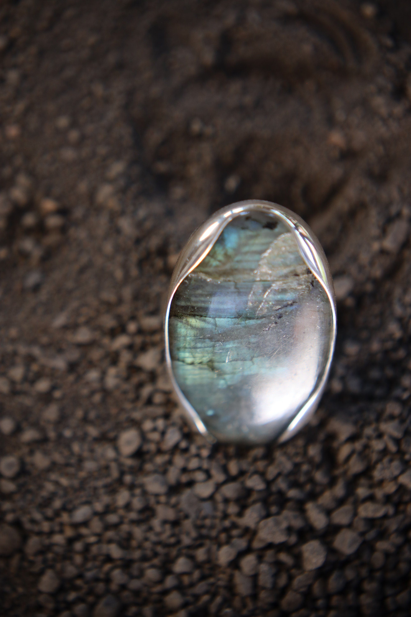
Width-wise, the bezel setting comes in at 0.021 m.
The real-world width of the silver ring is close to 0.021 m.
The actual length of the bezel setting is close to 0.030 m.
